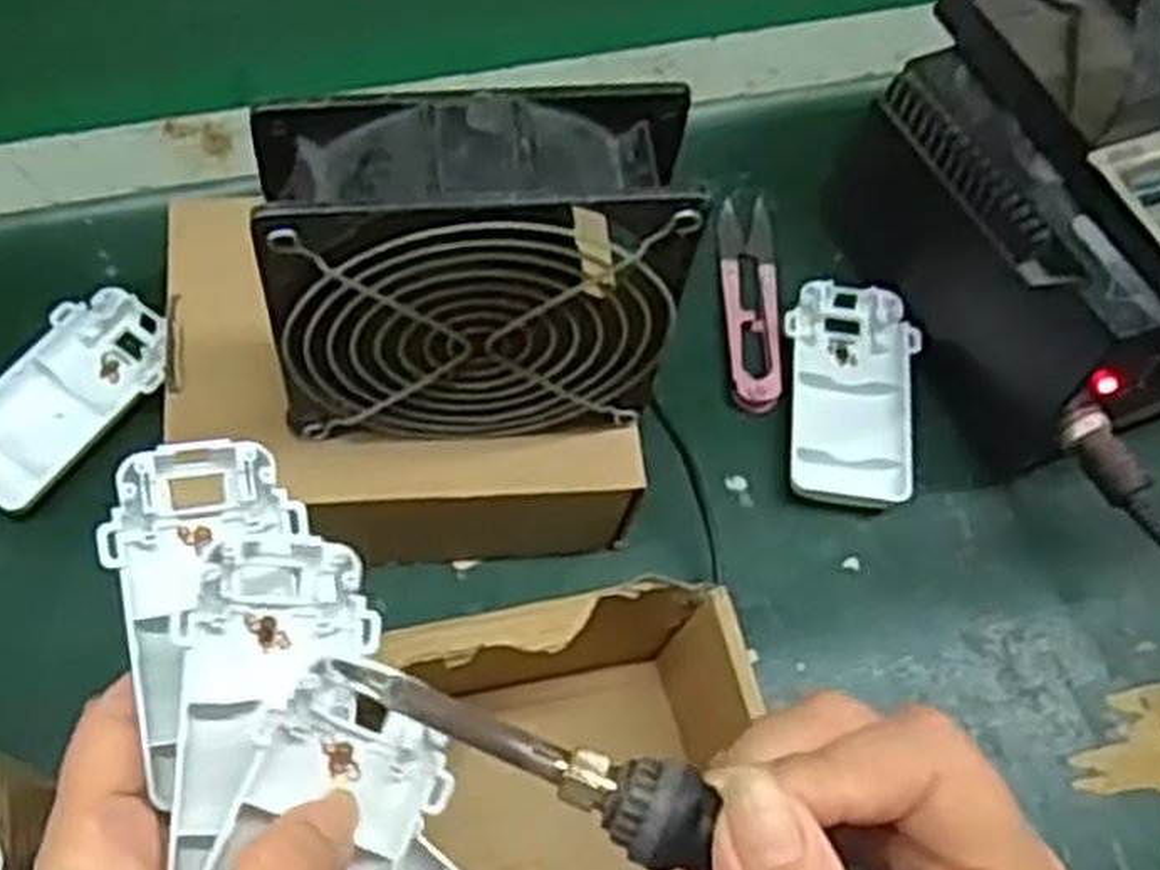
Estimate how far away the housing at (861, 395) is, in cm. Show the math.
Endpoints: (853, 286), (845, 508)
Actual size ≈ 8.9 cm
Apparent size = √((853 - 845)² + (508 - 286)²) = 222 px
Focal length ≈ 1200 px
Distance = focal length · actual size / apparent size = 1200 · 8.9 / 222 = 48.1 cm
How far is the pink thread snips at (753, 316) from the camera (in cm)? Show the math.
Endpoints: (740, 191), (761, 413)
Actual size ≈ 9.3 cm
Apparent size = √((761 - 740)² + (413 - 191)²) = 223 px
Distance = focal length · actual size / apparent size = 1200 · 9.3 / 223 = 50.0 cm
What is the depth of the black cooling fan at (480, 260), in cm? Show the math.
Endpoints: (251, 226), (705, 226)
Actual size ≈ 13.7 cm
Apparent size = 705 - 251 = 454 px
Distance = focal length · actual size / apparent size = 1200 · 13.7 / 454 = 36.2 cm
